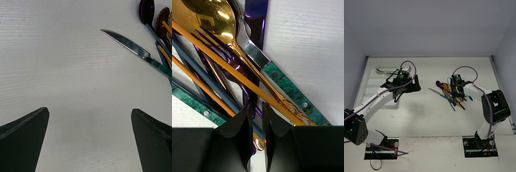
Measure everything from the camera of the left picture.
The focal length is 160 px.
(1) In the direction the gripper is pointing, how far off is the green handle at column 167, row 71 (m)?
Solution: 0.163
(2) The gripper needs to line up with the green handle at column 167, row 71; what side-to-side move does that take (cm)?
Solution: right by 15.0
